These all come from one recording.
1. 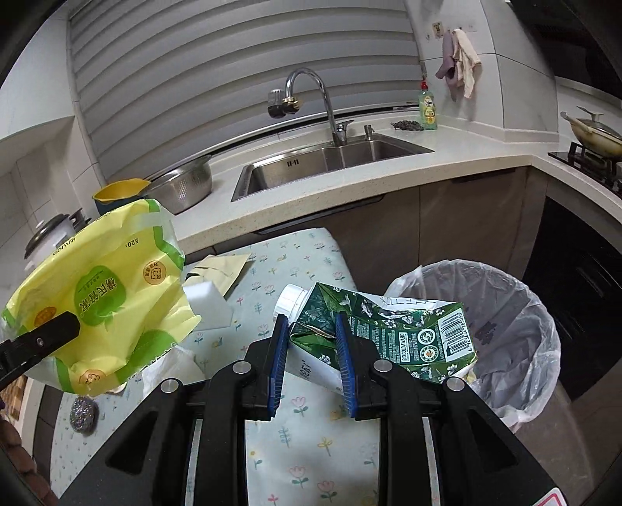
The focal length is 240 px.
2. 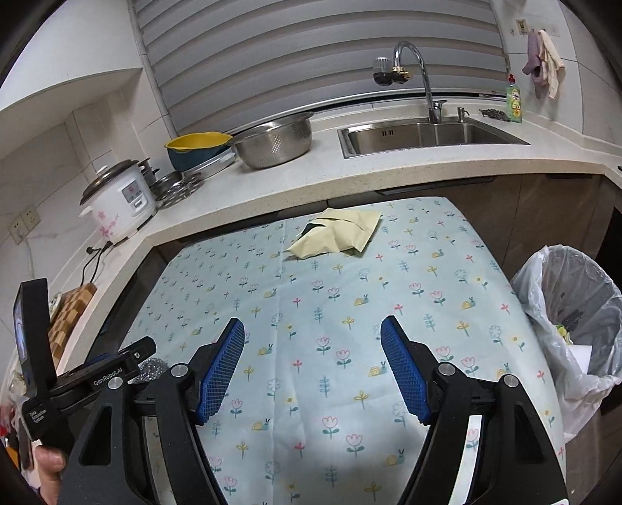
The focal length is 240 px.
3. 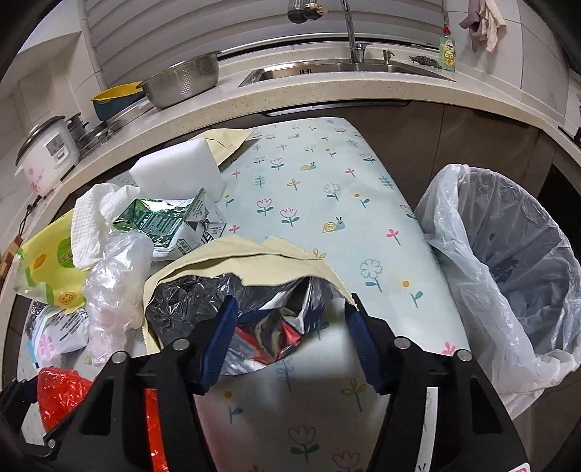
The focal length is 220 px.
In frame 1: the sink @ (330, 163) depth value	0.911m
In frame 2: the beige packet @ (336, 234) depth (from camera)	0.381m
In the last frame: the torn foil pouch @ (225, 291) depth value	0.111m
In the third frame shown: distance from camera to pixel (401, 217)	0.176m
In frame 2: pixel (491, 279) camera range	0.252m
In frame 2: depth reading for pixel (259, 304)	0.347m
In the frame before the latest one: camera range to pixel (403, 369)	0.086m
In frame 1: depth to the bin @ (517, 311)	0.257m
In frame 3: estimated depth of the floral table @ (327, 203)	0.202m
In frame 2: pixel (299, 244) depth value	0.389m
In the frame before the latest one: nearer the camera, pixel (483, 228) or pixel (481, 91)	pixel (483, 228)
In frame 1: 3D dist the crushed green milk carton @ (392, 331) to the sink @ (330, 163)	0.893m
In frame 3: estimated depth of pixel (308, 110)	0.363m
